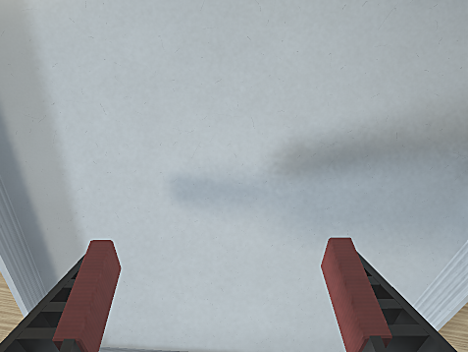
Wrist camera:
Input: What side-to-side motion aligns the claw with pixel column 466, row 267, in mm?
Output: 128 mm right
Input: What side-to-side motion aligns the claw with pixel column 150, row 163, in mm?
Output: 30 mm left
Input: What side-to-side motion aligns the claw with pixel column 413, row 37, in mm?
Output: 64 mm right
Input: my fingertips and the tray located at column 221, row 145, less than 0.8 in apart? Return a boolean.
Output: false
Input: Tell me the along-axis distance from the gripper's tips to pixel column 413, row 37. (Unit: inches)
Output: 1.4 in
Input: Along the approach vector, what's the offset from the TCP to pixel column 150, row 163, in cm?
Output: 3.8 cm
